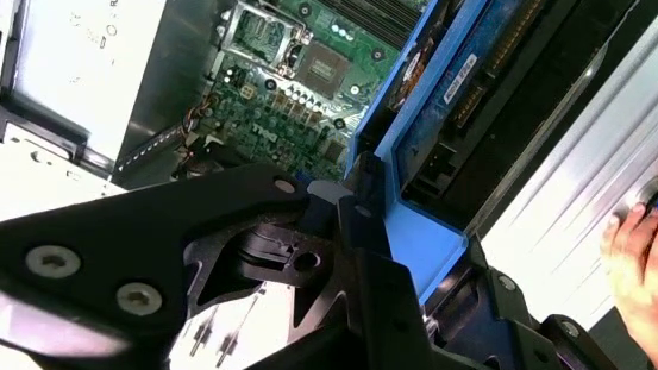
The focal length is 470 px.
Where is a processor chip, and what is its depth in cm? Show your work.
Position in the image: (324, 68)
Opposite edges: (311, 90), (332, 50)
Size in the image = sqrt((332 - 311)^2 + (90 - 50)^2) = 45 px
Actual size: about 4.2 cm
Distance from the camera = focal length * actual size / size in the image = 470 * 4.2 / 45 = 43.9 cm
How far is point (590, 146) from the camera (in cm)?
48.2
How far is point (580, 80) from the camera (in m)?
0.128
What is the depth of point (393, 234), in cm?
13.9
